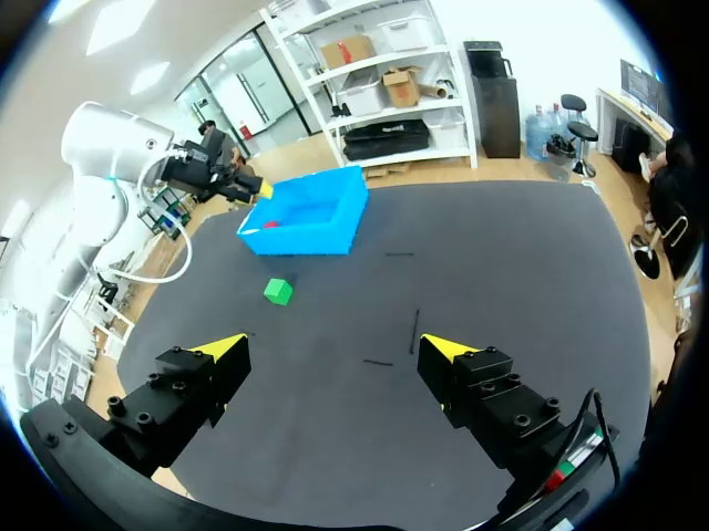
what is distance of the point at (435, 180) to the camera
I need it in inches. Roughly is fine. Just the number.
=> 62
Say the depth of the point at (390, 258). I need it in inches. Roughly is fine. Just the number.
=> 14
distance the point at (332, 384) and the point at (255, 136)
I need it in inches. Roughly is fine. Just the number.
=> 172
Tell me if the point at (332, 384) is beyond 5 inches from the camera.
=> yes
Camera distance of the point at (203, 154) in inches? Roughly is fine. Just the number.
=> 11
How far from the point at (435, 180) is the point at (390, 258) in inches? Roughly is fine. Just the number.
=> 59
